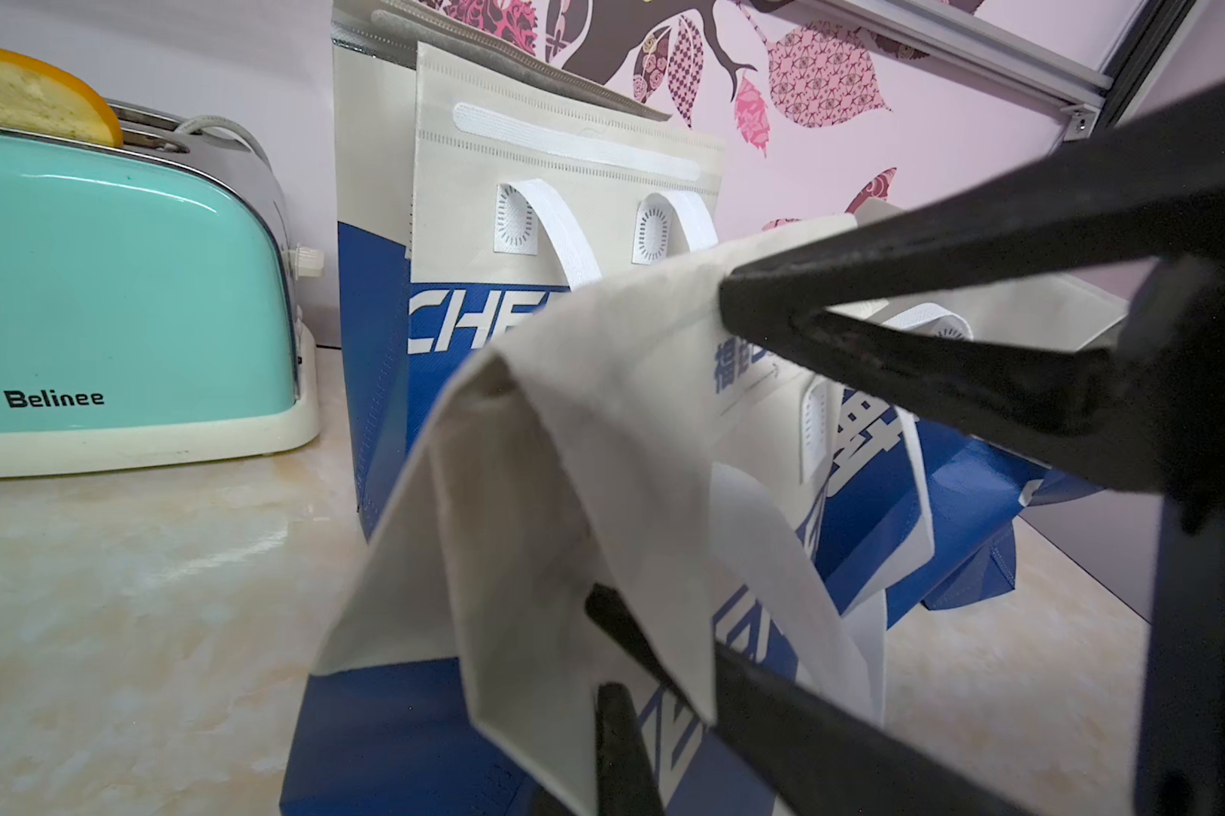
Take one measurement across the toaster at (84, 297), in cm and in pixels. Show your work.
Physical span ≈ 18.5 cm
Edges: (79, 142), (90, 471)
Span in the image = √((90 - 79)² + (471 - 142)²) = 329 px
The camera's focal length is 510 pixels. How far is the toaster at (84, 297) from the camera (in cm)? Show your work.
Distance = focal length · physical span / span in the image = 510 · 18.5 / 329 = 28.7 cm
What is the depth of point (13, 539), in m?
0.288
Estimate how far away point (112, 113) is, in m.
0.284
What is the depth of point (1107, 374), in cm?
8.2
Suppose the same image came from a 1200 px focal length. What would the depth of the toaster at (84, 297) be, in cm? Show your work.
Distance = focal length · physical span / span in the image = 1200 · 18.5 / 329 = 67.5 cm
